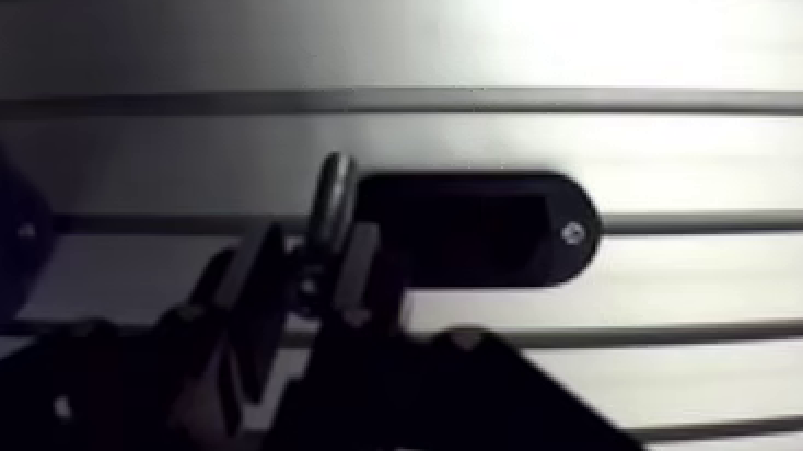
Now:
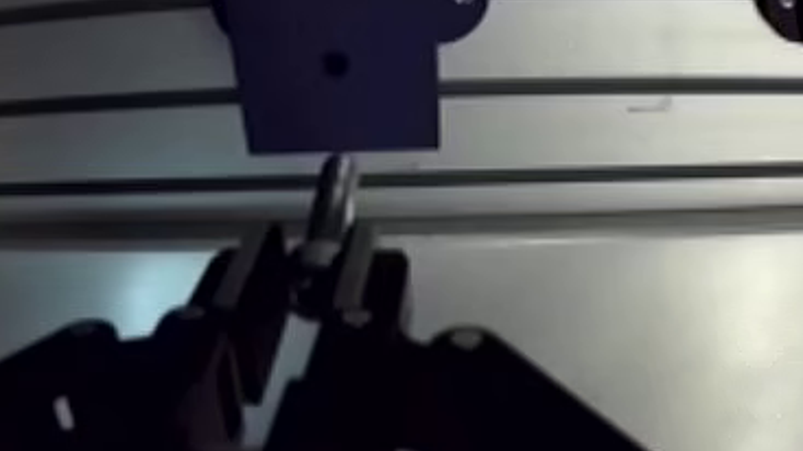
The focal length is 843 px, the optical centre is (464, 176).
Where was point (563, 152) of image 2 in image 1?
hidden
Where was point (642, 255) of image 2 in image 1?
out of view
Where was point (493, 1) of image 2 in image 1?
[63, 238]
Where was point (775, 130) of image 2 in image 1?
hidden
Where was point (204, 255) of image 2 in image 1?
out of view
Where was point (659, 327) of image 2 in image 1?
out of view
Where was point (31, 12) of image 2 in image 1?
out of view
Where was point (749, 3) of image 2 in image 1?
hidden
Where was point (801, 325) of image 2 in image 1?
out of view
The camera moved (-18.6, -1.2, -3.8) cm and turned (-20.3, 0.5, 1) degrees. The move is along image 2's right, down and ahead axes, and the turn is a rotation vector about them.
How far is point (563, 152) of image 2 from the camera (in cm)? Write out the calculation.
In image 1: hidden, so can't triangulate
Depth: about 40.5 cm
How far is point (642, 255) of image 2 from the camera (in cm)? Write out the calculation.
In image 1: out of view, so can't triangulate
Depth: about 43.1 cm
